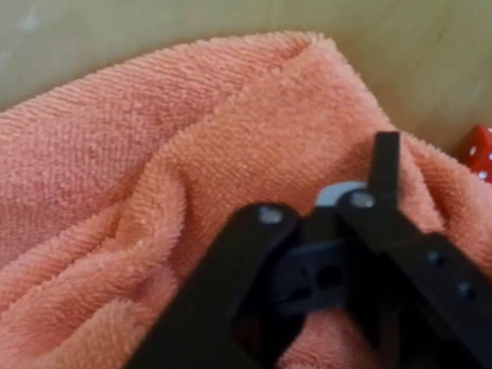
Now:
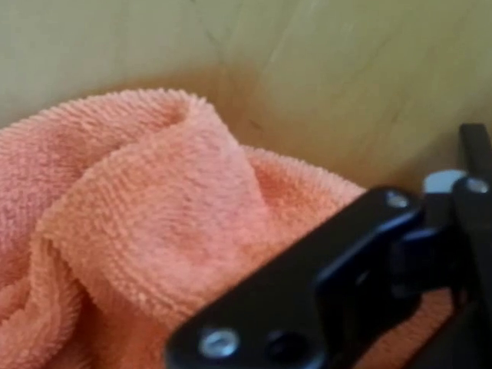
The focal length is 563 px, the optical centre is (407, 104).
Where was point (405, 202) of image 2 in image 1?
on the gripper
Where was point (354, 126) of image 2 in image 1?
[400, 46]
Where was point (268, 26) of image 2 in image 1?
out of view
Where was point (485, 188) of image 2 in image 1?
on the gripper
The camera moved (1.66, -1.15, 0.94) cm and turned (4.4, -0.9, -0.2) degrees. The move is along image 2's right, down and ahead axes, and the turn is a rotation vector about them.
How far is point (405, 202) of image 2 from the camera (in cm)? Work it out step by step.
Match in image 1: it moves with the camera, so can't triangulate
Depth ≈ 11.8 cm
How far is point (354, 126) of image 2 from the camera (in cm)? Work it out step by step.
Match in image 1: (400, 46)
Lens distortion: small
Without the rotation = (400, 46) rotated by (-4.4, 0.9, 0.2) degrees = (409, 89)
Parallax in x = 409 − 354 = 55 px
Pixels from centre = 409 − 407 = 2 px
Depth = (focal length × move right − pixels from centre × move ahead) ÷ parallax = (563 × 1.66 − 2 × 0.94) ÷ 55 = (934.58 − 1.88) ÷ 55 = 932.7 ÷ 55 = 17.0 cm
